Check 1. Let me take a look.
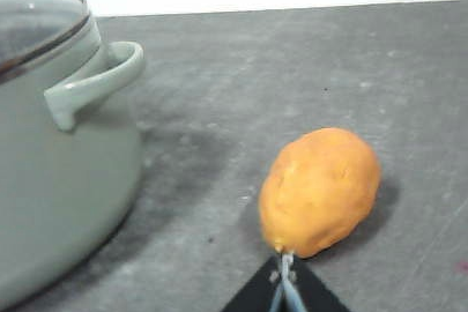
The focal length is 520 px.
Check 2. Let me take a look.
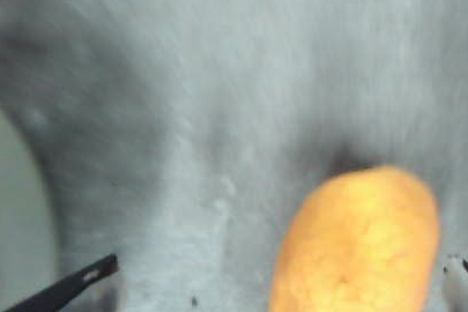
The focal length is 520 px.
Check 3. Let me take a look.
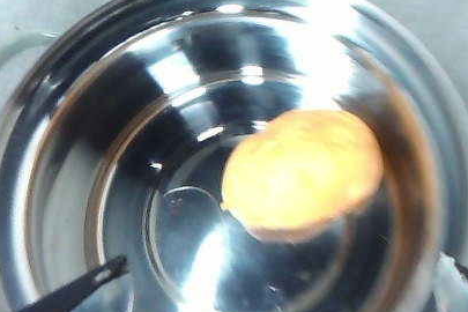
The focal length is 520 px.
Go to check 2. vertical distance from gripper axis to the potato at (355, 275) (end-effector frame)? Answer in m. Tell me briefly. Shift 0.029 meters down to line up.
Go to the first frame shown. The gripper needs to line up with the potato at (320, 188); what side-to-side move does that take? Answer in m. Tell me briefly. Roughly 0.021 meters to the right for the potato at (320, 188).
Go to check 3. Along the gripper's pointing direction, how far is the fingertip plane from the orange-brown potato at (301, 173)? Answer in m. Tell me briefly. About 0.134 meters.
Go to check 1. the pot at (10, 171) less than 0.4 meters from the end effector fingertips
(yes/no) yes
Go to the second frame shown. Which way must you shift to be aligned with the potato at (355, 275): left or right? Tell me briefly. I'd say right.
